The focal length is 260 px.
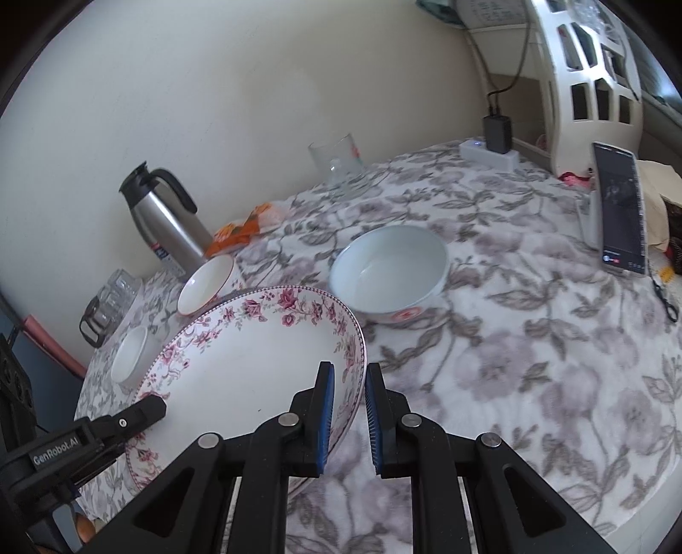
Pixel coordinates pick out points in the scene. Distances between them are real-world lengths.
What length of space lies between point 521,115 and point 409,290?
68.6cm

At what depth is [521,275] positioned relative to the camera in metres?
0.231

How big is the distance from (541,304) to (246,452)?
263mm

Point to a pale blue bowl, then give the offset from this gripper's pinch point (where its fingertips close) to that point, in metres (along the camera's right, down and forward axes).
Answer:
[390,273], offset (0.046, -0.065, 0.144)

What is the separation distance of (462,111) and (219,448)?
0.727m

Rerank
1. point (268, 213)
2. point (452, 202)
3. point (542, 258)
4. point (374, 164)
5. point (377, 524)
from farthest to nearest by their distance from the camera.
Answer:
point (374, 164) > point (268, 213) > point (452, 202) > point (542, 258) > point (377, 524)

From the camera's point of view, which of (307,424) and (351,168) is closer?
(307,424)

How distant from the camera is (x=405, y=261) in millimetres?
271

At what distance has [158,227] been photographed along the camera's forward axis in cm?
41.5

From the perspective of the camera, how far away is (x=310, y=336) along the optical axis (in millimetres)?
178

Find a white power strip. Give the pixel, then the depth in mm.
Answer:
(488, 154), 365 mm

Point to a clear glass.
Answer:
[337,164]

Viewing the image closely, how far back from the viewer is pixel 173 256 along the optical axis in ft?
1.498

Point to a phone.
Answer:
(620, 209)

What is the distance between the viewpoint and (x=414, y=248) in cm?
26.4

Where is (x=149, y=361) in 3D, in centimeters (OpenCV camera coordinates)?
(-30.6, 9.5, 31.7)

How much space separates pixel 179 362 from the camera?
185mm

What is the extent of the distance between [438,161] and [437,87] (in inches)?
8.68

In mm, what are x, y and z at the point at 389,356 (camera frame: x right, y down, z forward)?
(40, 52, 238)

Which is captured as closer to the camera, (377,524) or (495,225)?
(377,524)

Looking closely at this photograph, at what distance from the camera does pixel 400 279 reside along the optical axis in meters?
0.265
